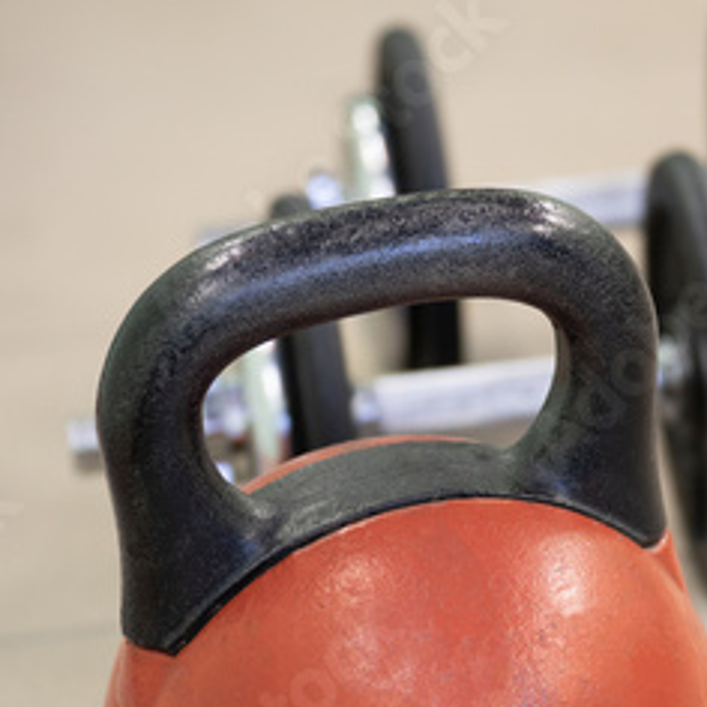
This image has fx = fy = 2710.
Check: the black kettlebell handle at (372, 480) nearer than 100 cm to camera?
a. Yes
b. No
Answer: a
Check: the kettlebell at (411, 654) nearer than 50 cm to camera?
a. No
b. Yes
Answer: a
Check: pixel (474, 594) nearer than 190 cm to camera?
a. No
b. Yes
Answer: b
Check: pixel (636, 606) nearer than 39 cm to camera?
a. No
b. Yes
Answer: a
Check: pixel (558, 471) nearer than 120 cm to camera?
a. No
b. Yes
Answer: b
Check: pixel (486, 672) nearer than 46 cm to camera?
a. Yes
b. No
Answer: b
